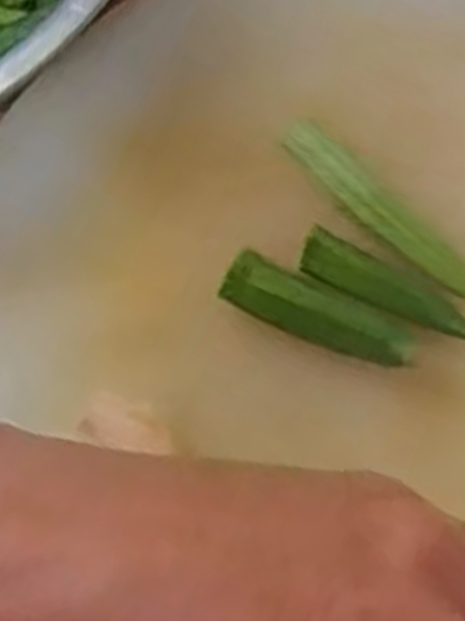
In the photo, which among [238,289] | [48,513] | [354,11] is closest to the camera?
[48,513]

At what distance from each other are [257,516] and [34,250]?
0.636 ft

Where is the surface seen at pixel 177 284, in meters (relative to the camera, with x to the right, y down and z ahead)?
(-0.020, -0.010, 0.394)

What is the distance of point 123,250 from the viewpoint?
1.297 feet

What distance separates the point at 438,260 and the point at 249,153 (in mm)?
84

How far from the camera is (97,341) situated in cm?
38.8

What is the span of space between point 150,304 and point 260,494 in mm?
164

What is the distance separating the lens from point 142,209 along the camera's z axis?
39.9 centimetres

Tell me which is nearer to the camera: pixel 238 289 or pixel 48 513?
pixel 48 513

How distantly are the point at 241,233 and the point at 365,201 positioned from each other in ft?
0.16

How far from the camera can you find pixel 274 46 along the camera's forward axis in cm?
41.9

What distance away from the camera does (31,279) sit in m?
0.39

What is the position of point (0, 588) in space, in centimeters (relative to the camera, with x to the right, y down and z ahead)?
(-4.4, 5.3, 21.7)

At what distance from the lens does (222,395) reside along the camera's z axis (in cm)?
38.4

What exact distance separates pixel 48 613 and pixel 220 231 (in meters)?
0.21

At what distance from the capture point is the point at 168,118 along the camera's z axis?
40.7 centimetres

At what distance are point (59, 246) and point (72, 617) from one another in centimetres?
20.1

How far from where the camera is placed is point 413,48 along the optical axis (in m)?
0.42

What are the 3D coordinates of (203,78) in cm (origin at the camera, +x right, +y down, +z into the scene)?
(-1.2, -9.0, 41.2)

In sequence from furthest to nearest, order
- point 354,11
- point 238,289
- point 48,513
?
point 354,11 > point 238,289 > point 48,513

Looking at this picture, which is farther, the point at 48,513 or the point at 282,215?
the point at 282,215

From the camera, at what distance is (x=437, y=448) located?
374mm

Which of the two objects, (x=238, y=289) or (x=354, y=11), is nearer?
(x=238, y=289)
